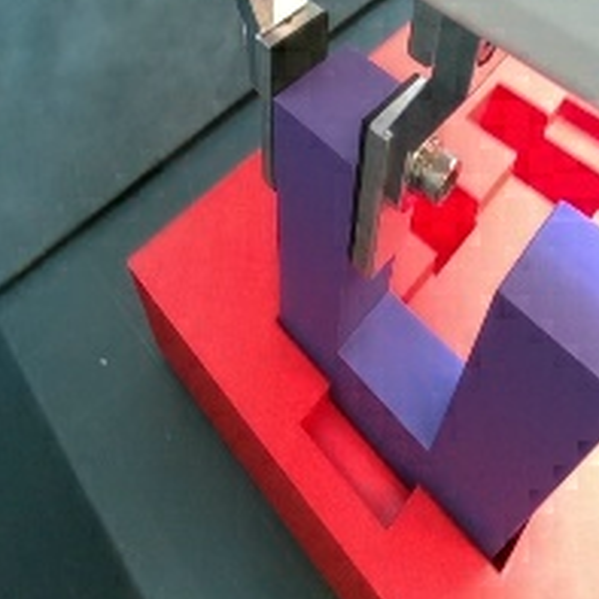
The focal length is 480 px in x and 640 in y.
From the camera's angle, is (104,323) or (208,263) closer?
(208,263)

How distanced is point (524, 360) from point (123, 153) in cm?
26.1

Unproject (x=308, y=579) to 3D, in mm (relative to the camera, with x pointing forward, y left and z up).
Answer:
(196, -4, -87)

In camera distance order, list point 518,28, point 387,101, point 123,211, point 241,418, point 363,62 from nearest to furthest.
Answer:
point 518,28
point 387,101
point 363,62
point 241,418
point 123,211

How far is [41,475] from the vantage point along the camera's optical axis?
19.5cm

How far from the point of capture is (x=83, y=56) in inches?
11.18

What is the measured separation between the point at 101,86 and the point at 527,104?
24.7 cm

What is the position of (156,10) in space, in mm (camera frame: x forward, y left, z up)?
(305, 92, 140)

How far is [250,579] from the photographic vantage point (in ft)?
0.647

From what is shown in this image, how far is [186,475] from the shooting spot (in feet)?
0.718

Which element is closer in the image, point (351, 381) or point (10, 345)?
point (351, 381)

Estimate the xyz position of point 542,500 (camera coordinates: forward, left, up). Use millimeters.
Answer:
(129, -67, -41)

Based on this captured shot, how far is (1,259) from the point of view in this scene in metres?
0.266

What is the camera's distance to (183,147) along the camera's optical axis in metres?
0.326

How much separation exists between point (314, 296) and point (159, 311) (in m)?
0.071

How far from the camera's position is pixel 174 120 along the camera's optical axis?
12.33 inches

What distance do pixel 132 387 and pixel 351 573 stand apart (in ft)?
0.448

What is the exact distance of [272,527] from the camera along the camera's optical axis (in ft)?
0.678

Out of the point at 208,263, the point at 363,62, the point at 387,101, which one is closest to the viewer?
the point at 387,101

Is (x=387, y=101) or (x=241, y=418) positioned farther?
(x=241, y=418)

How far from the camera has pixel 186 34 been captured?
12.43 inches

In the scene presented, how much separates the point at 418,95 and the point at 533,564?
4.51 inches

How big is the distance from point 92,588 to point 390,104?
161mm
